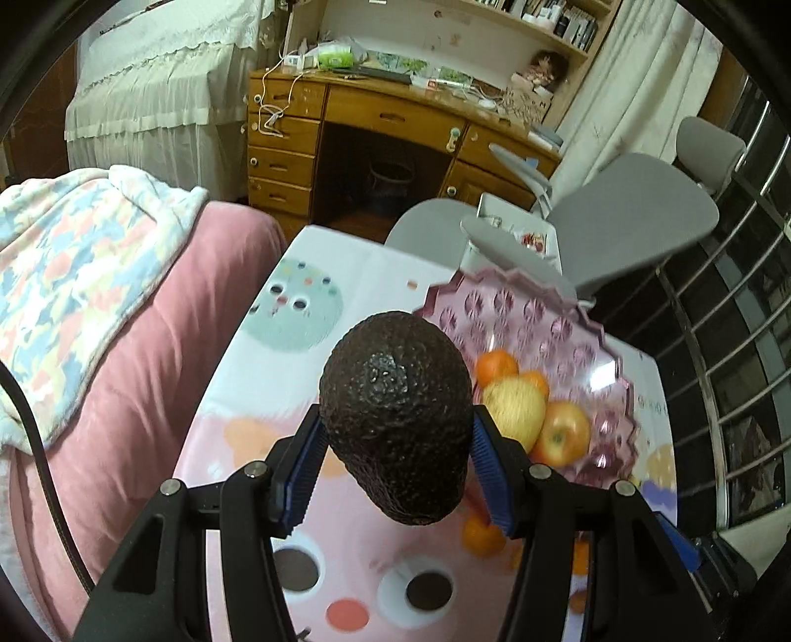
Am I right that the dark avocado is wider than 2 cm? Return a boolean.
True
Estimate depth: the dark avocado. Measure in cm. Digits only.
8.7
How much distance separates the camera from the red apple, in cm? Digits only.
23.4
